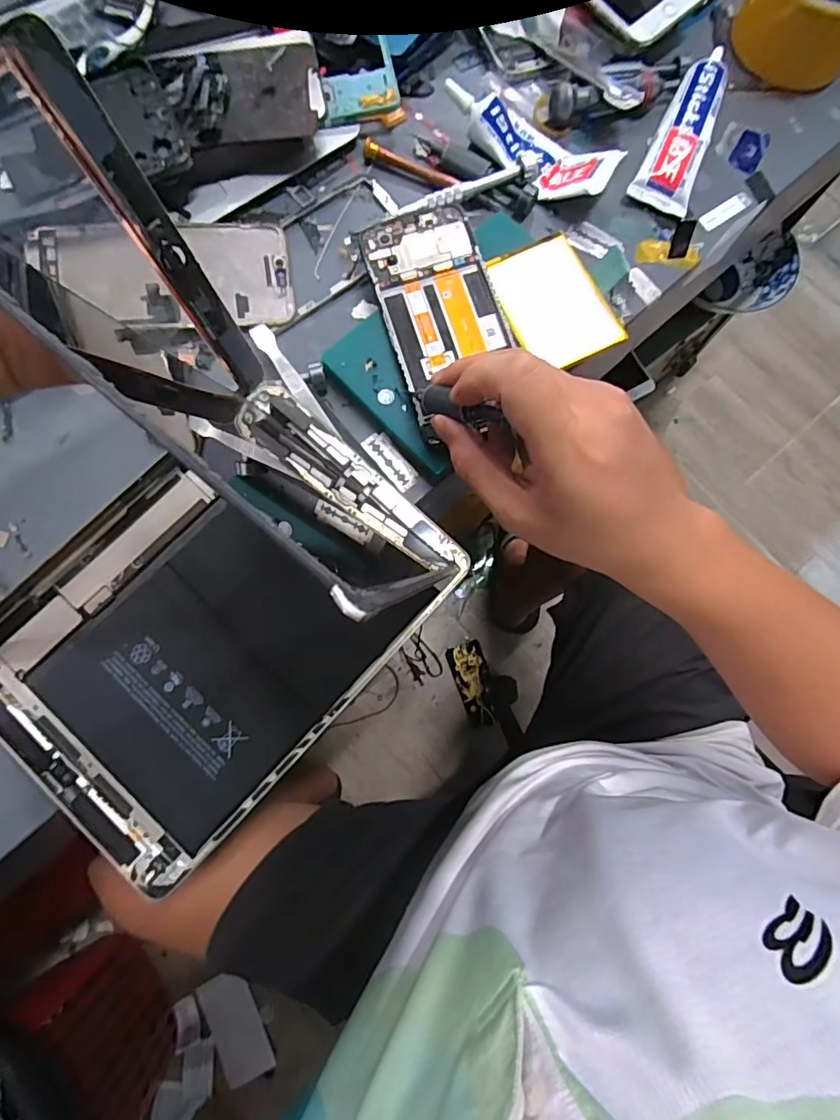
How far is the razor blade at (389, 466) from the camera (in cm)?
33.2
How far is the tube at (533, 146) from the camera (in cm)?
36.5
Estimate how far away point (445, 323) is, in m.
0.32
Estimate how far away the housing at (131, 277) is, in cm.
33.4
